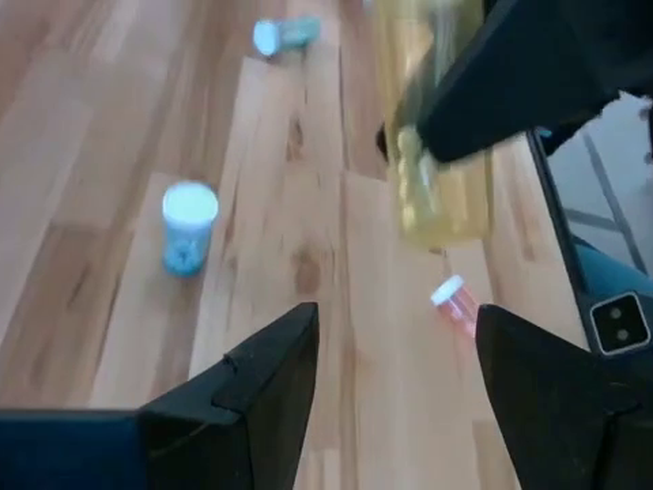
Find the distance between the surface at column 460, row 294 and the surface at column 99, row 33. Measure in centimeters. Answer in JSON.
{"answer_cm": 32.9}

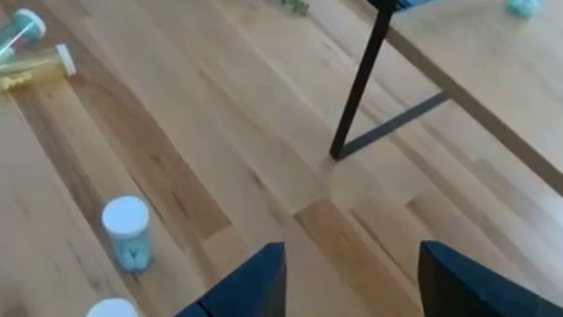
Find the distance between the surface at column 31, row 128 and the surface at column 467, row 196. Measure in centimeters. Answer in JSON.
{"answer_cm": 38.4}

